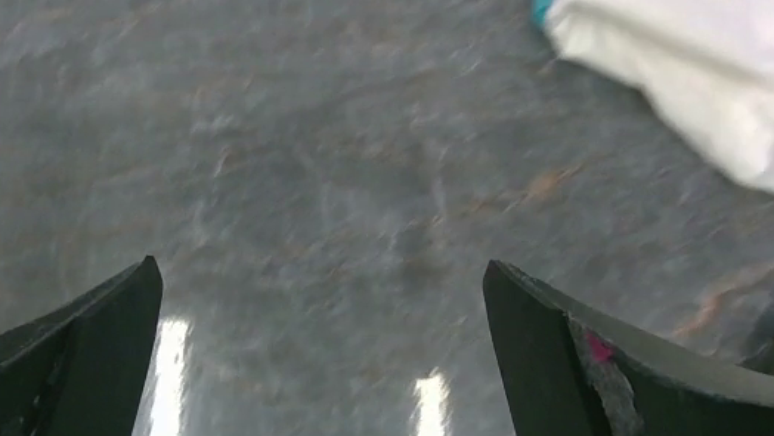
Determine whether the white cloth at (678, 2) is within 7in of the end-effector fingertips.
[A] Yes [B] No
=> B
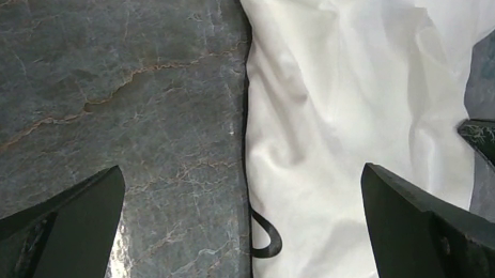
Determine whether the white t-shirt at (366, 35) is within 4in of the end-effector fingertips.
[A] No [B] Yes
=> A
